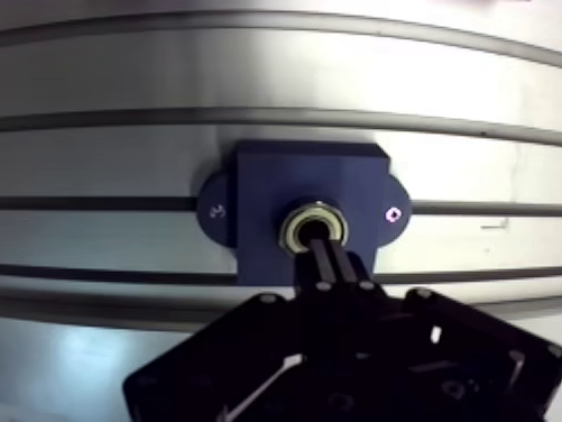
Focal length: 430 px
The point at <55, 23> sits 18.7 cm from the camera.
The point at <396, 232> and the point at <139, 180> are 14.7 cm apart.
The distance between the lens and the point at <145, 171> is 22.6 cm.
The point at <125, 82> lies at roughly 20.4 cm from the camera.
In camera coordinates, the point at <396, 232> has a depth of 23.9 cm.
The 3D distance between the point at <464, 53> and the point at <145, 171> comes to 18.7 cm.
The estimated depth of the point at <139, 180> from the camera is 22.7 cm.
The distance from the camera to the point at <296, 46> is 20.3 cm.
